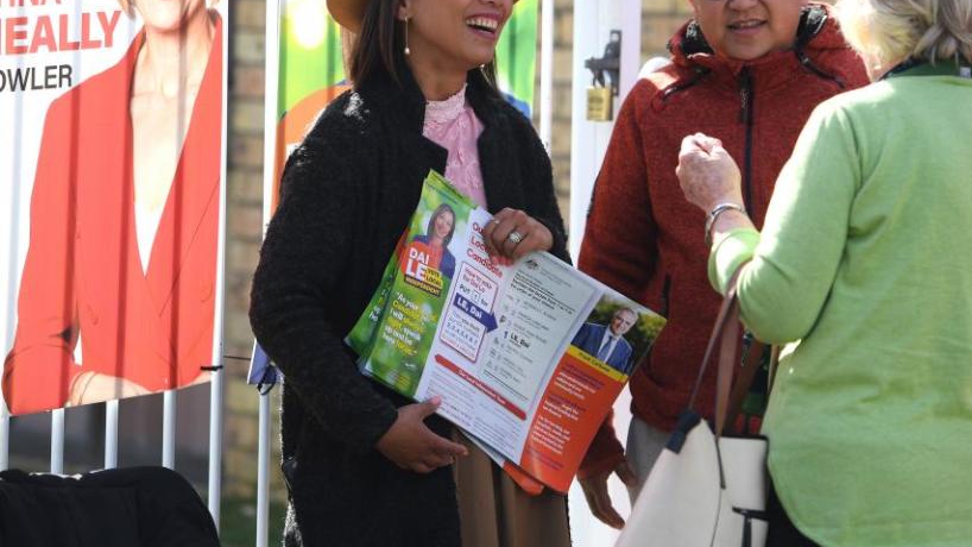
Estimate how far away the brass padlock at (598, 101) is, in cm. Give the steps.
Edges: (599, 85), (599, 122)
Actual size ≈ 8.9 cm
Size in pixels = 122 − 85 = 37 px
Focal length ≈ 2900 px
Depth = focal length × actual size ÷ size in pixels = 2900 × 8.9 ÷ 37 = 697.6 cm
